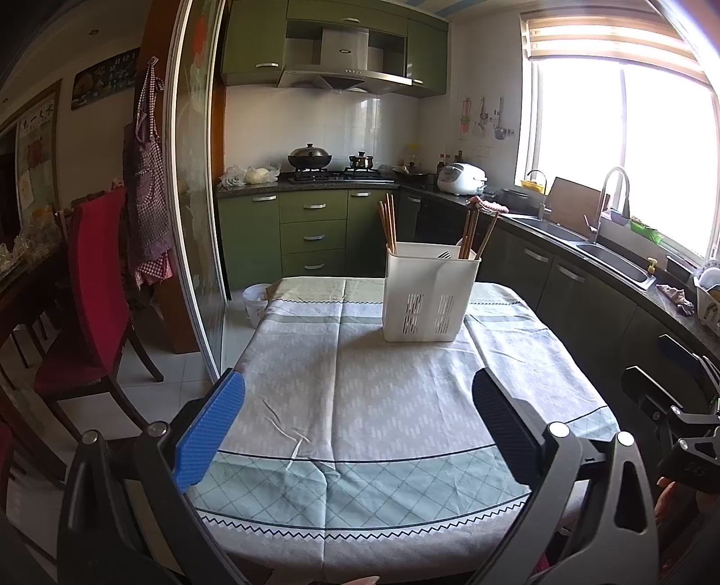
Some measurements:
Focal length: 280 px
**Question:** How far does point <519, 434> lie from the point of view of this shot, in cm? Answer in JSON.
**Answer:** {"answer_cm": 6.8}

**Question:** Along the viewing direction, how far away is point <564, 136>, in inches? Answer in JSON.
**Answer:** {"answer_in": 45.3}

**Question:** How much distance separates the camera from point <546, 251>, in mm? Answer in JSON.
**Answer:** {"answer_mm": 903}

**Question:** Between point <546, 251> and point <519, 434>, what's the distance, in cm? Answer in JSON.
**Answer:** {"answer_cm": 110.7}

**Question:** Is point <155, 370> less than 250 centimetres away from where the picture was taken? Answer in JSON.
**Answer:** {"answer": true}

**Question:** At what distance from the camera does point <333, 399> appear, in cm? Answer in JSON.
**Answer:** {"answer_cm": 35.1}

